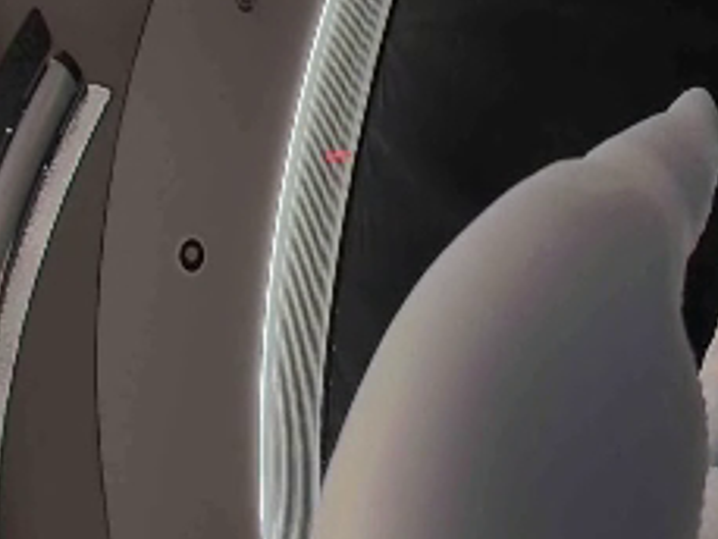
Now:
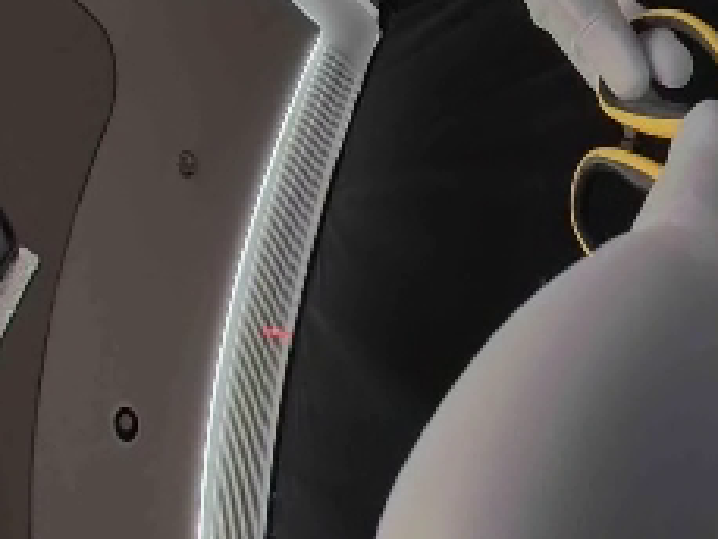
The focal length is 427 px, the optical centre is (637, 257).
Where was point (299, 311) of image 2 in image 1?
[362, 132]
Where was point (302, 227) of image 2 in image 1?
[361, 54]
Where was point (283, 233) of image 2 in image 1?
[344, 59]
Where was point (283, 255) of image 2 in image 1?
[345, 80]
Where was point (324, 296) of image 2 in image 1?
[386, 118]
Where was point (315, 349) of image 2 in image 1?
[376, 170]
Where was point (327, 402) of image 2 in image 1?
[389, 220]
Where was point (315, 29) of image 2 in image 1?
out of view
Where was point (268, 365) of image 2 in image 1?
[331, 186]
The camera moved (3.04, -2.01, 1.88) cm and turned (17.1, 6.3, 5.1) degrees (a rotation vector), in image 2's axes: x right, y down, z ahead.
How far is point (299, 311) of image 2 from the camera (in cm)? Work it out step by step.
Same point in image 1: (362, 132)
Lens distortion: too large to triangulate
Depth ~ 106.2 cm
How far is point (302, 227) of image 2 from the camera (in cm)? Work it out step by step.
Same point in image 1: (361, 54)
Lens distortion: too large to triangulate
Depth ~ 109.4 cm
